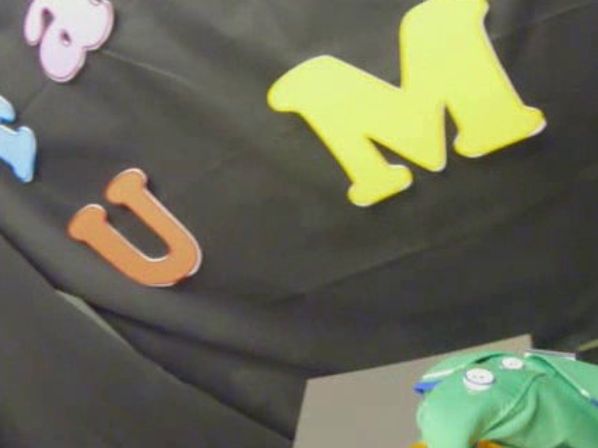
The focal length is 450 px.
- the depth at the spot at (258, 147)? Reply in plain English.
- The camera is 28.4in from the spot at (258, 147).
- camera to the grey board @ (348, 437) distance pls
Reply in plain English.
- It's about 21.7in away.
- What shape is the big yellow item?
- The letter M.
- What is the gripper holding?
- Can't tell; no gripper fingers are clearly visible.
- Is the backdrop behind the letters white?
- No, it's black.
